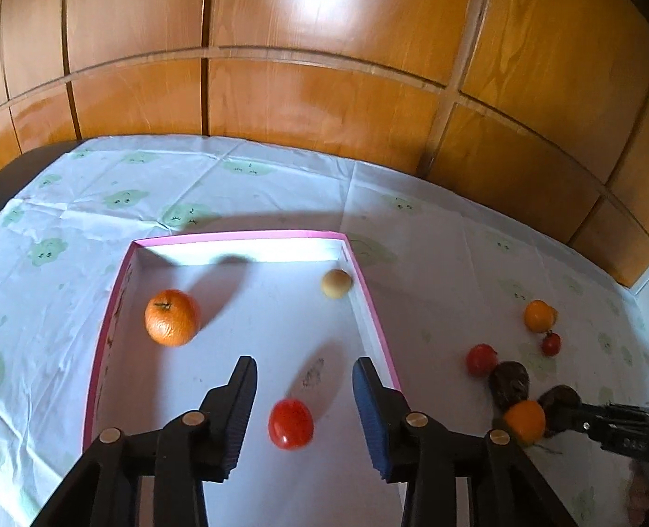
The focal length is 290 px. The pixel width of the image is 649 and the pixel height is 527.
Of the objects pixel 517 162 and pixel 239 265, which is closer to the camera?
pixel 239 265

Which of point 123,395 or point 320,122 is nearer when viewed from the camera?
point 123,395

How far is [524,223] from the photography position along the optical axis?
1.482 feet

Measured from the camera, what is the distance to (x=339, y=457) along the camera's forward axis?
144 millimetres

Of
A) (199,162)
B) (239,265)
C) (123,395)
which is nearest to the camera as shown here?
(123,395)

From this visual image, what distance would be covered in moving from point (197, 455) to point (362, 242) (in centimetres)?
25.3

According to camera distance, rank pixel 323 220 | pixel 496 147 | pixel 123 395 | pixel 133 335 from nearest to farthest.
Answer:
pixel 123 395, pixel 133 335, pixel 323 220, pixel 496 147

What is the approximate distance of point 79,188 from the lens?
0.951 feet

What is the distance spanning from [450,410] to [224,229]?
9.99 inches

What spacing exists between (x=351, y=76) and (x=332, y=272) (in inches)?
12.24

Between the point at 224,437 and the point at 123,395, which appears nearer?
the point at 224,437

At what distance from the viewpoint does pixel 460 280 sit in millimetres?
285

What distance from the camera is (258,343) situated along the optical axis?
0.621 feet

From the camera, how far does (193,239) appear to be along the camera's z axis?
0.22m

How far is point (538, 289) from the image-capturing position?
31.6 centimetres

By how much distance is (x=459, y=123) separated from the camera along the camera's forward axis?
1.218ft

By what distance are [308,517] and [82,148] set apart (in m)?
0.66

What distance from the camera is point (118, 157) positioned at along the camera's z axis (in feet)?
1.16

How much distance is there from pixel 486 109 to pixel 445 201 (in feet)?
0.56

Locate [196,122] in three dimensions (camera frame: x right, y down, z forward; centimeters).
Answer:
(-22.0, -25.5, 42.9)

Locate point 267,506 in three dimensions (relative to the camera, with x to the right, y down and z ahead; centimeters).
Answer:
(-3.0, 13.5, 11.5)

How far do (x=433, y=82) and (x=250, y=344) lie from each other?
41.5 centimetres

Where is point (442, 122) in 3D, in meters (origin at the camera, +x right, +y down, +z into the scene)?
(0.183, -0.218, 0.378)
